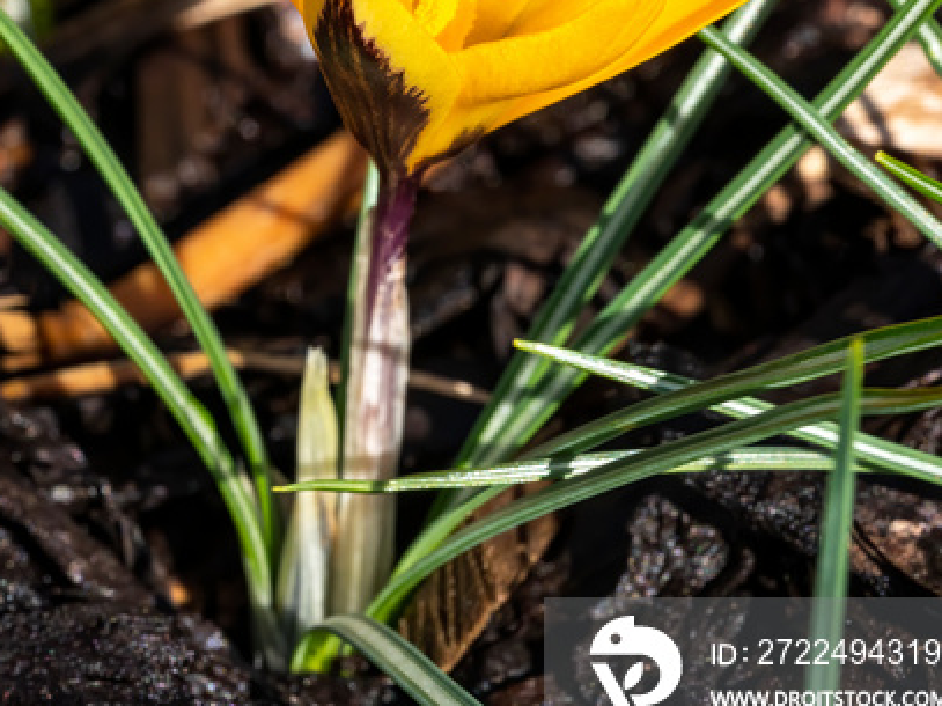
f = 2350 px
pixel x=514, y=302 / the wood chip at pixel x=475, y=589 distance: 0.037 meters.
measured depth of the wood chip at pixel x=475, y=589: 0.196 meters.
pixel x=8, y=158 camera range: 0.256 meters.
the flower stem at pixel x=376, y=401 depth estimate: 0.185 meters.
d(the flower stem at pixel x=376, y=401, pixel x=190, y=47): 0.087 meters.
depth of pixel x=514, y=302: 0.227 meters.
